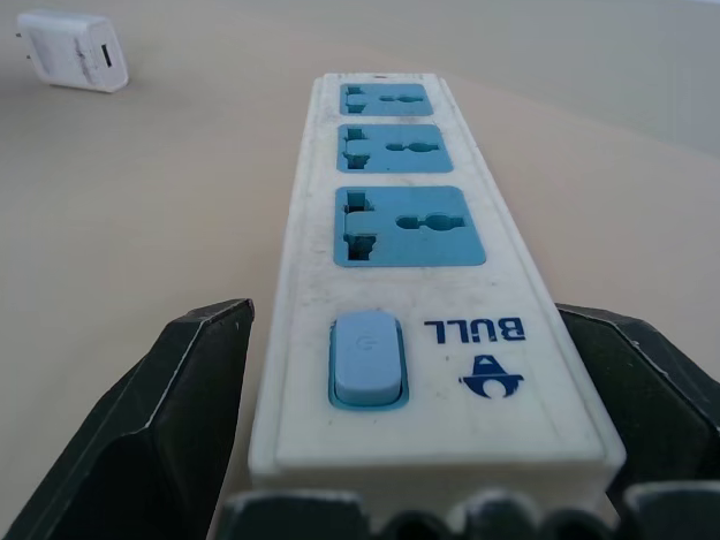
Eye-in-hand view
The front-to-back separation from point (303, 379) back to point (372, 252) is 0.024 m.
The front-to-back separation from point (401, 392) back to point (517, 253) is 0.025 m.
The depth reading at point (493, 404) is 0.068 m.
